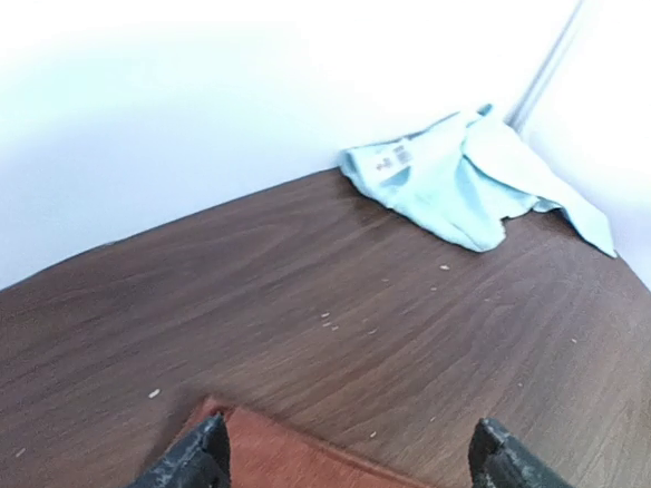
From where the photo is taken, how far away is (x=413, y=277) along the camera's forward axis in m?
0.339

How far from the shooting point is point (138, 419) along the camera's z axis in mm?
210

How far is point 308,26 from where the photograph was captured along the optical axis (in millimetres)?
253

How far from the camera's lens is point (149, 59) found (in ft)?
0.664

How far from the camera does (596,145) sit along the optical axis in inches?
19.47

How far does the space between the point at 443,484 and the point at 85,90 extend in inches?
14.05

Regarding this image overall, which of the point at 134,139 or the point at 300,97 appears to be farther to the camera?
the point at 300,97

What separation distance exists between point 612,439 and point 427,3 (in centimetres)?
46.6

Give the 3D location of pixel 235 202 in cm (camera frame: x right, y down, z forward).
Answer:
(-8.6, -4.0, 34.9)

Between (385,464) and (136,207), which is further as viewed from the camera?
(136,207)

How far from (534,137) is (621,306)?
34.4 centimetres

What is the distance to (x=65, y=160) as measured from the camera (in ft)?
0.697

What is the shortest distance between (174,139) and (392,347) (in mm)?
235

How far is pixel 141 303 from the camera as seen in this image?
0.862 ft

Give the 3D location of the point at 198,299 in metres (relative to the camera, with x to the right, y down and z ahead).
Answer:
(-0.098, 0.042, 0.278)

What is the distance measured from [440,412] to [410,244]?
0.549 ft

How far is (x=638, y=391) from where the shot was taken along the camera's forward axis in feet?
0.998

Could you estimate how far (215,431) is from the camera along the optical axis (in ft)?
0.291

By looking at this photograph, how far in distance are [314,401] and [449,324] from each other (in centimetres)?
14.1

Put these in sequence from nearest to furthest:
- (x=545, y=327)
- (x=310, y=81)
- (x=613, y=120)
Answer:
1. (x=310, y=81)
2. (x=545, y=327)
3. (x=613, y=120)

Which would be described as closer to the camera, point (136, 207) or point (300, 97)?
point (136, 207)

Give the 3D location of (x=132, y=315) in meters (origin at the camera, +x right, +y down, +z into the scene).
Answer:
(-0.146, 0.054, 0.255)

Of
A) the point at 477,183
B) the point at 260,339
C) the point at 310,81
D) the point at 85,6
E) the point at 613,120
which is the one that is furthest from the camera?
the point at 613,120
